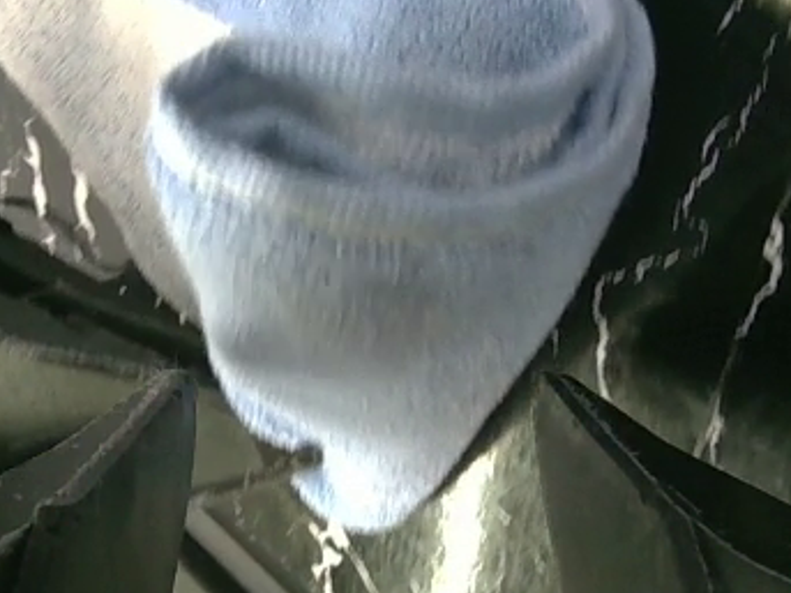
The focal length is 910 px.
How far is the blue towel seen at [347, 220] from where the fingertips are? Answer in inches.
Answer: Around 1.3in.
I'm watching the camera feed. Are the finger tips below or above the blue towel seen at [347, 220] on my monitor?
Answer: Below.
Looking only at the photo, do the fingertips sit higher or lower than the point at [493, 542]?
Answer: Higher.
